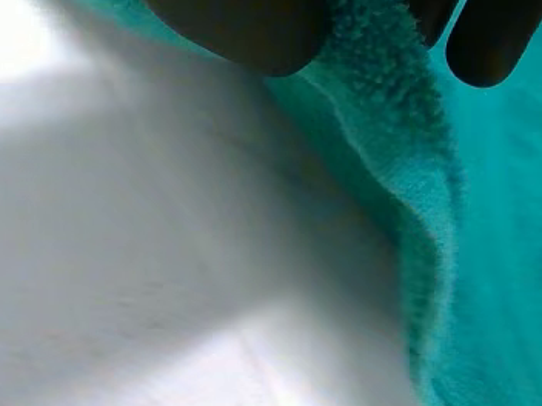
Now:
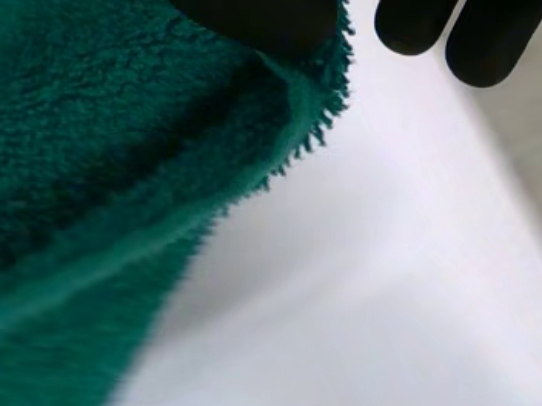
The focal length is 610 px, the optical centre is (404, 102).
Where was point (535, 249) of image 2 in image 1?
out of view
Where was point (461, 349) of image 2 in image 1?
out of view
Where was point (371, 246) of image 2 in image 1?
out of view
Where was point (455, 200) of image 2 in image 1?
out of view
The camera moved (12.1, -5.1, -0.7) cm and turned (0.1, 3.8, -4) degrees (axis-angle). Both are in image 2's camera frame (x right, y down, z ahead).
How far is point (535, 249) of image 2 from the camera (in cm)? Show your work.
Same point in image 1: out of view, so can't triangulate
Depth ≈ 58.2 cm
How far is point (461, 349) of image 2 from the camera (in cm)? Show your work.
Same point in image 1: out of view, so can't triangulate
Depth ≈ 41.6 cm
